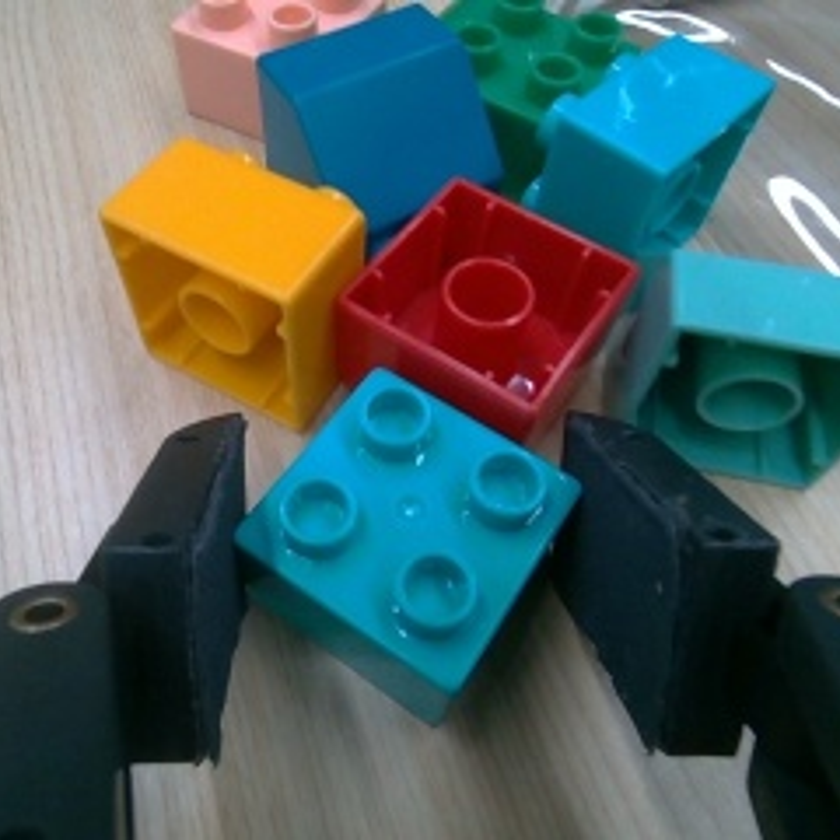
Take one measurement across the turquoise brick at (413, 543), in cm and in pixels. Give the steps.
Actual size ~ 2.6 cm
Endpoints: (294, 463), (509, 607)
Size in the image = sqrt((509 - 294)**2 + (607 - 463)**2) = 259 px
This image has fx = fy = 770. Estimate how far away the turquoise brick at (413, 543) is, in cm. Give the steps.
Distance from the camera = focal length * actual size / size in the image = 770 * 2.6 / 259 = 7.7 cm
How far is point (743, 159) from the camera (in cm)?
15.2
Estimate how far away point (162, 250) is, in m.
0.105
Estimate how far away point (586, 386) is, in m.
0.121
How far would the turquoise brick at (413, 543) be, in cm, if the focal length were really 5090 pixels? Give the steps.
Distance from the camera = focal length * actual size / size in the image = 5090 * 2.6 / 259 = 51.1 cm
